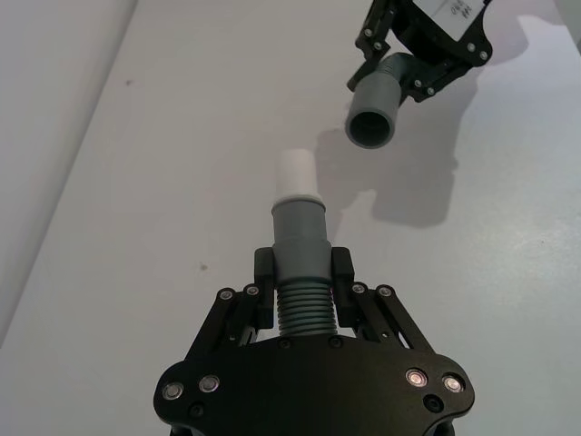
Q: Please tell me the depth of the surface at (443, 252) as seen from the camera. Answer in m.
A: It's about 0.258 m away.
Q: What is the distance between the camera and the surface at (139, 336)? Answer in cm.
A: 26.3 cm, roughly.
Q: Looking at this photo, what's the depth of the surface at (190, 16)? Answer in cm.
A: Somewhere near 45.3 cm.
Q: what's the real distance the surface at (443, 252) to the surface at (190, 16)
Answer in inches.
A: I'd say 16.4 in.
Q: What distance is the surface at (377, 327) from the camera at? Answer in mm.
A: It's 135 mm away.
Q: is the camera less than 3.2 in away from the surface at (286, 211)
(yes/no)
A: no
